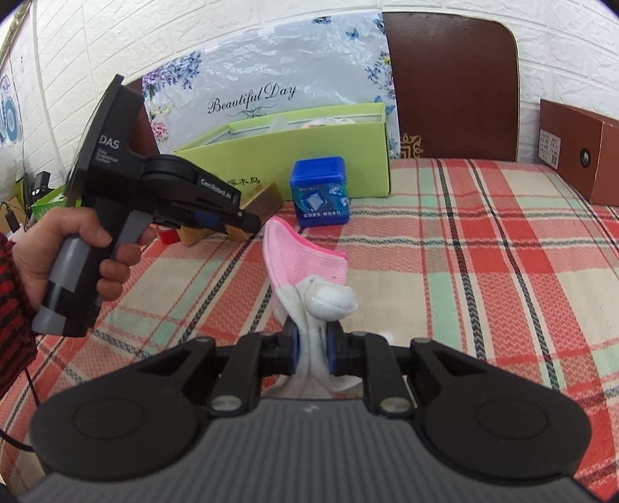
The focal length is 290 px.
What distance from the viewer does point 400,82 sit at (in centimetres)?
36.1

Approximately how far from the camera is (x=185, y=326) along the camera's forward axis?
0.664 feet

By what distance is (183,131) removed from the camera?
19.36 inches

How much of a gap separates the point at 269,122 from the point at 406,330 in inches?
15.62

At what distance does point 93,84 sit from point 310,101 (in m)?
0.591

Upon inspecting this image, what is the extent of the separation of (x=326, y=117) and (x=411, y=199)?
20.4 centimetres

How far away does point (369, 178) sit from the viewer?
305 mm

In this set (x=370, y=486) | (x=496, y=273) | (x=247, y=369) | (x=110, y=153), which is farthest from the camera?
(x=496, y=273)

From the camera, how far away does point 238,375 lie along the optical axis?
0.223 feet

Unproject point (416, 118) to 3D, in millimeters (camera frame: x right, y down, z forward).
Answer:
(162, -205, 387)

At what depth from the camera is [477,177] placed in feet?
1.054

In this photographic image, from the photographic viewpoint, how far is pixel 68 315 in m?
0.134

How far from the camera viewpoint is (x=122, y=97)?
5.57 inches

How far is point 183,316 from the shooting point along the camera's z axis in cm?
21.3

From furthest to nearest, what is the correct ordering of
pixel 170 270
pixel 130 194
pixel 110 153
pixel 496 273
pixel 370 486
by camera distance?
pixel 170 270 > pixel 496 273 > pixel 130 194 > pixel 110 153 > pixel 370 486

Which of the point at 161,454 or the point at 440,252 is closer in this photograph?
the point at 161,454

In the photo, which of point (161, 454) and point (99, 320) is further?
point (99, 320)

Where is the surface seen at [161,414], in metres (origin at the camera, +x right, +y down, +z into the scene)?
(-0.031, 0.034, 0.048)

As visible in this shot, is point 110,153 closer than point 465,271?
Yes

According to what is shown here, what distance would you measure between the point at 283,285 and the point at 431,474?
4.51 inches

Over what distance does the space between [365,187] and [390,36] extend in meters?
0.249

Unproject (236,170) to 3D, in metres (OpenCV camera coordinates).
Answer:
(-0.092, -0.100, 0.338)

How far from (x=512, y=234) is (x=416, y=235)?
0.101 meters
